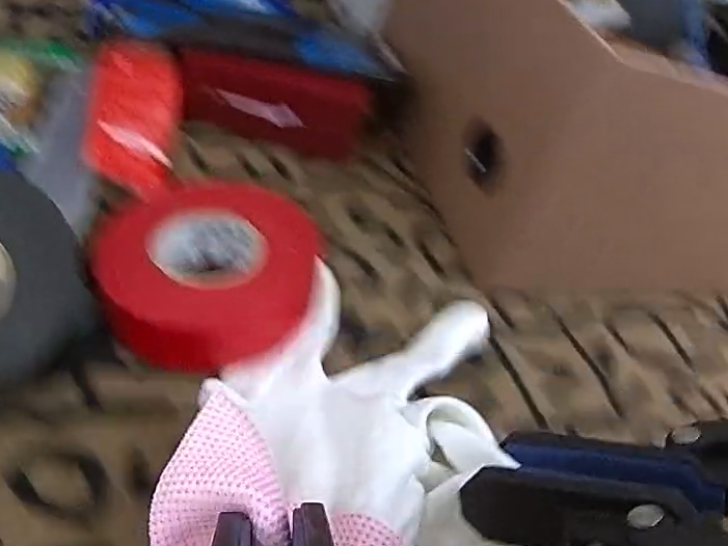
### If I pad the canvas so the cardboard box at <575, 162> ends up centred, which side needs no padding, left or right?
left

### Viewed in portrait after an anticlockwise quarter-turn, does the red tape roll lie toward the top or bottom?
bottom

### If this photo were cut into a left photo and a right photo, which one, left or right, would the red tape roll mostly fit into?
left

